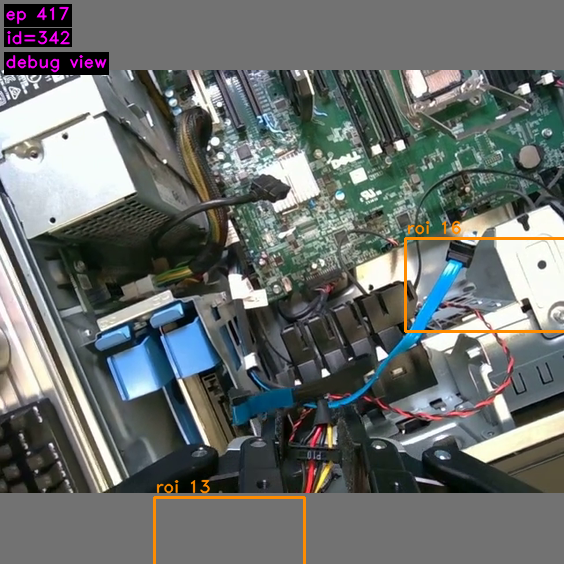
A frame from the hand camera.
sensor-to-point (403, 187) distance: 31.6 cm
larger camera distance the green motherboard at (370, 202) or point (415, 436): the green motherboard at (370, 202)
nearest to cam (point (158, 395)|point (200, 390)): point (200, 390)
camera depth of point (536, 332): 23.6 cm
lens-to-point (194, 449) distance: 9.4 cm
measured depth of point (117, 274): 23.4 cm
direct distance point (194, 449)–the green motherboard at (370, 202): 27.5 cm
